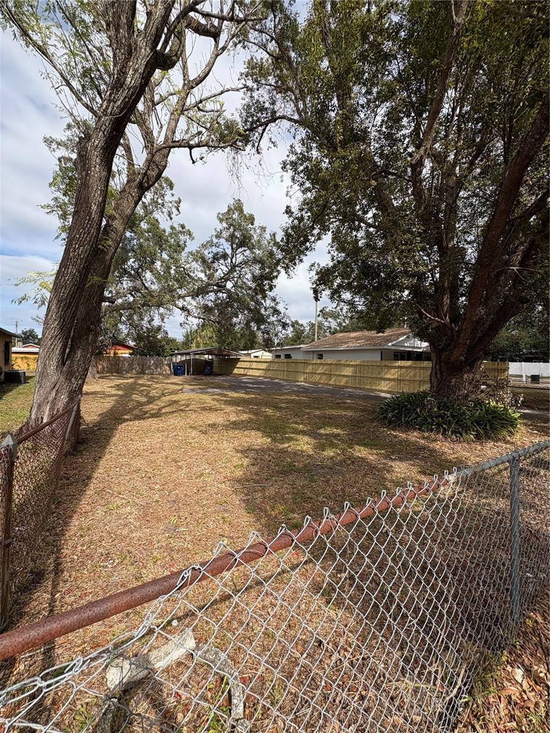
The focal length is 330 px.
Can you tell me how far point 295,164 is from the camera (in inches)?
320

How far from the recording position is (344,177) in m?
5.95

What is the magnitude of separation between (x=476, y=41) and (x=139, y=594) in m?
7.48

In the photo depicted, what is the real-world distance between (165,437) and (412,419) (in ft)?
17.0

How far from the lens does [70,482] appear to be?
4.08 meters

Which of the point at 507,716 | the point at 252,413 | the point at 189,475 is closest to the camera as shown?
the point at 507,716

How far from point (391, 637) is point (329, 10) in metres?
9.06

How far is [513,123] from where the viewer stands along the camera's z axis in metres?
5.64

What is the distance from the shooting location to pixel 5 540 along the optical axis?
189cm

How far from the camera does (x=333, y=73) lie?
613cm

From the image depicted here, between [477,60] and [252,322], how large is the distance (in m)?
13.0

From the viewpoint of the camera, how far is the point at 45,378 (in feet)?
15.2

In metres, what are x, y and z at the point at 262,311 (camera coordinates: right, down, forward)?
(-0.65, -2.86, 16.98)

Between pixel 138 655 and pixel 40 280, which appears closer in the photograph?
pixel 138 655

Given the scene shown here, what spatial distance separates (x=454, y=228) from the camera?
7188 mm

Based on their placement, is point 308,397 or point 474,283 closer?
point 474,283

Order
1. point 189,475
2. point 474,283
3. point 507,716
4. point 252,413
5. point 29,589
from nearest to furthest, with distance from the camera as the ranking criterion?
point 507,716
point 29,589
point 189,475
point 474,283
point 252,413

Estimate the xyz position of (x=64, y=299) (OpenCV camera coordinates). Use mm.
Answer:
(-2875, -922, 4480)

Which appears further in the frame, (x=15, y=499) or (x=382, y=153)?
(x=382, y=153)

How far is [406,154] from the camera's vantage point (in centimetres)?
675

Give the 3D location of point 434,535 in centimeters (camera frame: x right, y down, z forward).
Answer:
(152, 161, 313)

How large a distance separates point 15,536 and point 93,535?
72 centimetres

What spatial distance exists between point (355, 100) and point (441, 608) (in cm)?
808
